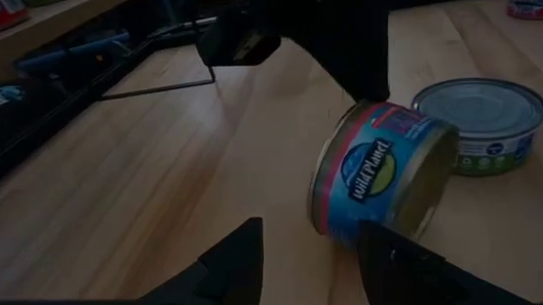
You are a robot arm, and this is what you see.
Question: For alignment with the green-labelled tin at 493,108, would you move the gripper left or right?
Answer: right

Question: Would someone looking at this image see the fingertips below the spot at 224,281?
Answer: No

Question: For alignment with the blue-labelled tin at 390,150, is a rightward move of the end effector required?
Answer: Yes

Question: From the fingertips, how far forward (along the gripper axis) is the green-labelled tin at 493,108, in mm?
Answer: 137

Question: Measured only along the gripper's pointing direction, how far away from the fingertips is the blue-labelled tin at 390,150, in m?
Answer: 0.05

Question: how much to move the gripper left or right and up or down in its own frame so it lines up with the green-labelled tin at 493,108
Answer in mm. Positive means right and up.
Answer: [135, 23]

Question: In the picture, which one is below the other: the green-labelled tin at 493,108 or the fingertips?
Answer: The fingertips

